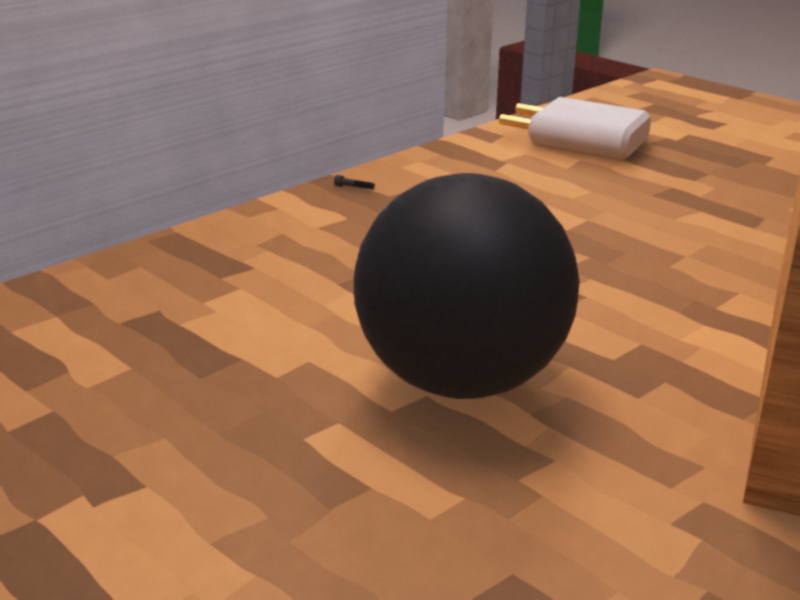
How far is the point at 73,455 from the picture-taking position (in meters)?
0.265

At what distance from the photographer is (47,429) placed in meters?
0.275

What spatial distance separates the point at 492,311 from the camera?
25.4cm

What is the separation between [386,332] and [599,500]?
0.066 metres

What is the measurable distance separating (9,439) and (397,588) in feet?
0.370

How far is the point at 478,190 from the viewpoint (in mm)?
265

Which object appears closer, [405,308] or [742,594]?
[742,594]

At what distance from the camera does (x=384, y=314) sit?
0.864ft

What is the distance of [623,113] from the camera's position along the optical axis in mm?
467

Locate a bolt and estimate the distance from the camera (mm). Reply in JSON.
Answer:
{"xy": [352, 182], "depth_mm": 423}

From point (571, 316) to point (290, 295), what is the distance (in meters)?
0.107

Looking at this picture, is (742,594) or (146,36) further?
(146,36)

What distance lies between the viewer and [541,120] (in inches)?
18.26

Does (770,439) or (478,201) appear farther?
(478,201)

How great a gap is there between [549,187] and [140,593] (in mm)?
260

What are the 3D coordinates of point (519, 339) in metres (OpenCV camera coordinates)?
(0.029, 0.010, 0.259)

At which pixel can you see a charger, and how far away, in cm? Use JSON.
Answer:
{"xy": [584, 127], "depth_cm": 45.6}

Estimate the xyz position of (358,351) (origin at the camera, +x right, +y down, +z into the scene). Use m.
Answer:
(-0.012, 0.015, 0.312)

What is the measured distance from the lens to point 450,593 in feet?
0.733
